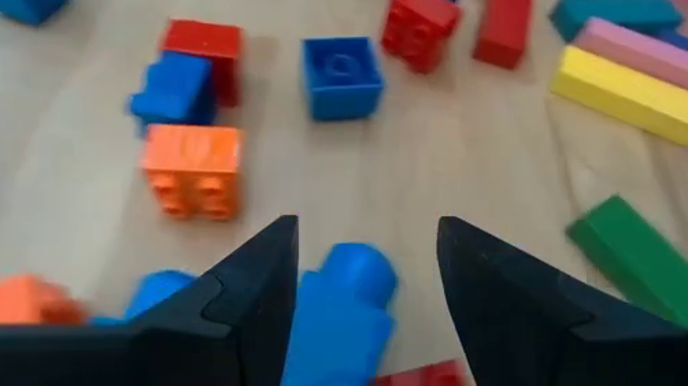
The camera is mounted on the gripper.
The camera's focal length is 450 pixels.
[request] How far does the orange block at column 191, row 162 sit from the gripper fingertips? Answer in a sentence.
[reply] It's 3 inches.
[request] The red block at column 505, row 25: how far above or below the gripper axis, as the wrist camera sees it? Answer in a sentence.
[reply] Move 2 inches up.
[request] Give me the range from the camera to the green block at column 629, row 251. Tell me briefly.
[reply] 7 inches or so.
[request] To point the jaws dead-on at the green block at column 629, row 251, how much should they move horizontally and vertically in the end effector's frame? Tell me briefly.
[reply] Approximately 4 inches to the right and 1 inch down.
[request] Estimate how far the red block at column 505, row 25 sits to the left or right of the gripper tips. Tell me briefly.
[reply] From here, 3 inches to the right.
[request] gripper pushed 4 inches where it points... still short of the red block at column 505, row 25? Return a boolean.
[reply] true
